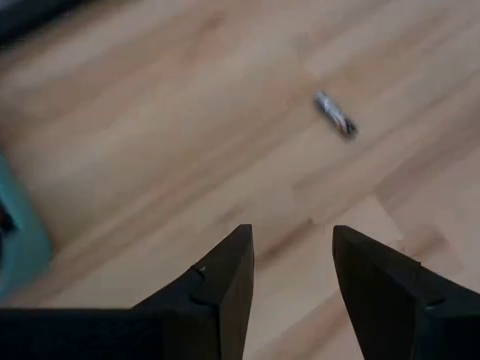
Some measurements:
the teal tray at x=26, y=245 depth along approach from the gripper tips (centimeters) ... 7.5
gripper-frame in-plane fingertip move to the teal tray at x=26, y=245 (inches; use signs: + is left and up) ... (6.1, -1.9)
